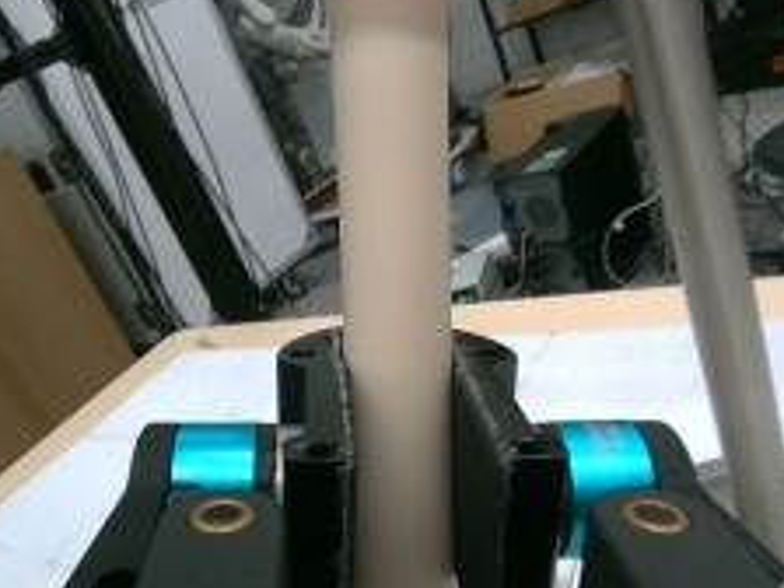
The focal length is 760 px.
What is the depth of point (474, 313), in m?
0.552
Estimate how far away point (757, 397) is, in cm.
23.0
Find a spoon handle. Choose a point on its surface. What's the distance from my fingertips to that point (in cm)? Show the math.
Where the fingertips would meet: pixel (372, 409), depth ~ 11.2 cm
Spoon handle: pixel (393, 159), depth ~ 8.9 cm
Ahead = object depth - fingertip depth = 8.9 - 11.2 = -2.3 cm
Right of the fingertips ~ 0.1 cm
Down from the fingertips ~ -3.1 cm
Distance = sqrt(ahead**2 + right**2 + down**2) = sqrt((-2.3)**2 + 0.1**2 + (-3.1)**2) = 3.9 cm
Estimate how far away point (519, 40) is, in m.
2.974
